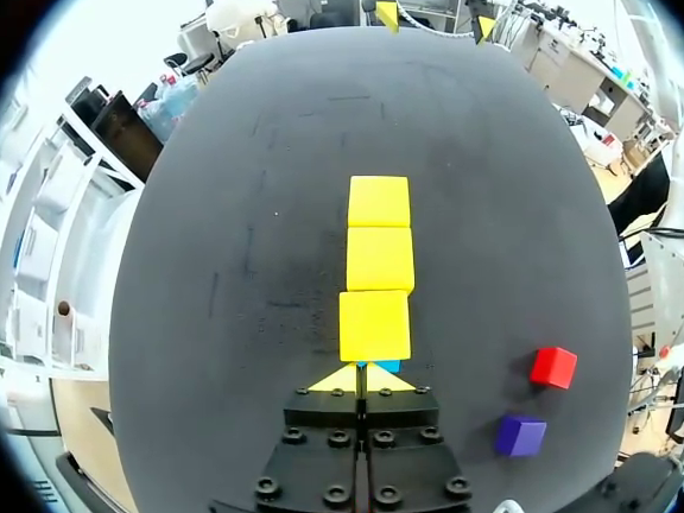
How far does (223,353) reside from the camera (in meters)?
0.191

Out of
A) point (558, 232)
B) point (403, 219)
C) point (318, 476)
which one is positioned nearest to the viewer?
point (318, 476)

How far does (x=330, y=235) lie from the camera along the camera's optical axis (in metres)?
0.218

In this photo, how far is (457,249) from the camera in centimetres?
20.2

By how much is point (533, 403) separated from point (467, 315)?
4.45 inches

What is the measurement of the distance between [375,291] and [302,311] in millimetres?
105

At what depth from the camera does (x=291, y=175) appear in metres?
0.247

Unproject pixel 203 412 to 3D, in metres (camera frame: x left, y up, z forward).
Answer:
(0.132, -0.141, 0.172)

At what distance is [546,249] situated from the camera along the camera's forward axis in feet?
0.631

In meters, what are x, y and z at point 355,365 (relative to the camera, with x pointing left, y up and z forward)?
(-0.006, -0.048, 0.103)

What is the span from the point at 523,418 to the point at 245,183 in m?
0.351

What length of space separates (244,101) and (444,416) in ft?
1.534

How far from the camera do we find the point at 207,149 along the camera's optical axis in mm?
284

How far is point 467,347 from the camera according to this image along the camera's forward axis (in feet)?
0.569

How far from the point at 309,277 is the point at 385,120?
0.205 meters

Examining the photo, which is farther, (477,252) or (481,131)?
(481,131)

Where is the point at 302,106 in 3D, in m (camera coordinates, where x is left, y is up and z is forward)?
(0.057, 0.202, 0.291)

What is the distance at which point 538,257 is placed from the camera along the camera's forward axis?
19.1 cm

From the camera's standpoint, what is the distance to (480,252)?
0.654 feet

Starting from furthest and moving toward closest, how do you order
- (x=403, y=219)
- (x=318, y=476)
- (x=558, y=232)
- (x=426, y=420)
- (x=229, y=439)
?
(x=558, y=232) > (x=229, y=439) > (x=403, y=219) > (x=426, y=420) > (x=318, y=476)

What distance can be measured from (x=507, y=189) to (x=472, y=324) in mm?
154

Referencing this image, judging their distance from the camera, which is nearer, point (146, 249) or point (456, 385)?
point (456, 385)

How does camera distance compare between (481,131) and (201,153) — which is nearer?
(481,131)
